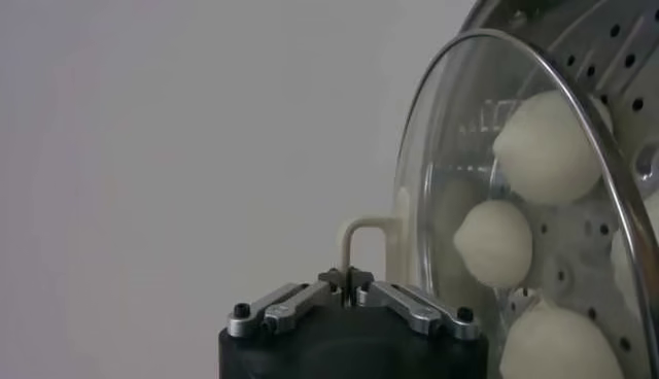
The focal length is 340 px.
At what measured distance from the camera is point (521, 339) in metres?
0.21

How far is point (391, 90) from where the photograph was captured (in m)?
0.51

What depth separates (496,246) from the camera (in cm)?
26.7

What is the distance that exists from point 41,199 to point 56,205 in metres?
0.02

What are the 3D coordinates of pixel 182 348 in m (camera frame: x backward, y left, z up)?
(-0.519, 0.230, -0.243)

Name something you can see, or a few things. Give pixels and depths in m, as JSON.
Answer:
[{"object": "baozi", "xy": [494, 241], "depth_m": 0.269}]

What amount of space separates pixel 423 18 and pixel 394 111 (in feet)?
0.47

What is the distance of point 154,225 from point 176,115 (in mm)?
166

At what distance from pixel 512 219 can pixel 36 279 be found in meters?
0.65

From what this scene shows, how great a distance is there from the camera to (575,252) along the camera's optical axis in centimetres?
22.1

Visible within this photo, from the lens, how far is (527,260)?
0.841 feet

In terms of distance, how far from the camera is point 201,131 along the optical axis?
1.638 feet

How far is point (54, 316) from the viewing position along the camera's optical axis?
20.20 inches

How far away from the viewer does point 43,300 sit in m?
0.51

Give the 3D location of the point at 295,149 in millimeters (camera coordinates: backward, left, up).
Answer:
(-512, 55, 62)
